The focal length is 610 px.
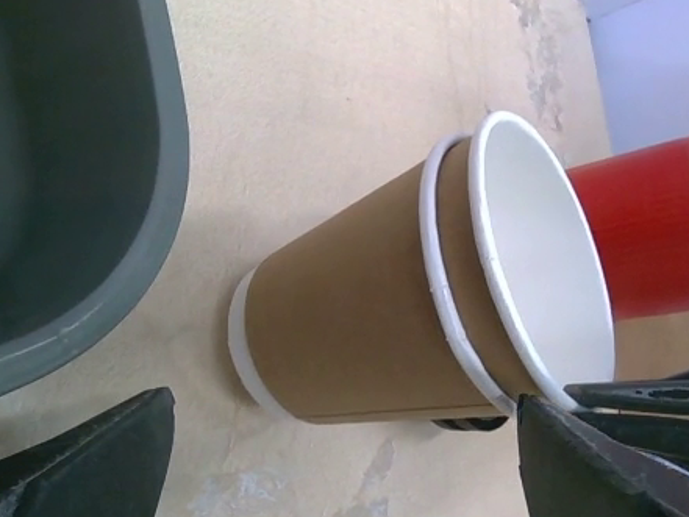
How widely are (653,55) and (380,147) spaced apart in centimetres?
56.7

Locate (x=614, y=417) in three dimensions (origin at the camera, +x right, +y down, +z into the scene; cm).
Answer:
(6.5, 3.8, 14.1)

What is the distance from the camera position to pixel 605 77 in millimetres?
766

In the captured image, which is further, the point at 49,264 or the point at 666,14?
the point at 666,14

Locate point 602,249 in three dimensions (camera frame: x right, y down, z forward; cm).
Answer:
(15.2, -0.5, 35.2)

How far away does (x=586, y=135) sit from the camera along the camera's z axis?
0.643 m

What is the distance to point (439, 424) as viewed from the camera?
0.301 metres

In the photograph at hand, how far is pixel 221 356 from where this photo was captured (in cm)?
22.3

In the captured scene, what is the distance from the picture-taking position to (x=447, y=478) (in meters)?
0.322

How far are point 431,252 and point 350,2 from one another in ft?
0.769

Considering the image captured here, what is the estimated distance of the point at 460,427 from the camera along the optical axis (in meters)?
0.302

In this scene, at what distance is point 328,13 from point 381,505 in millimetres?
243

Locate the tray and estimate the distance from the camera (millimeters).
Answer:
(155, 147), 144 millimeters

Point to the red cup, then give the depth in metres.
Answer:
[663, 225], 0.329 metres

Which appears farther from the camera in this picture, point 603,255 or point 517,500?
point 517,500

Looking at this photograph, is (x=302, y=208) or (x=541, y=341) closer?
(x=541, y=341)

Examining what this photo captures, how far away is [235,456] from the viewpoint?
218mm

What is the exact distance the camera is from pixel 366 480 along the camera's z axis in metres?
0.270

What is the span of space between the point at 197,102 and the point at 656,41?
26.94 inches
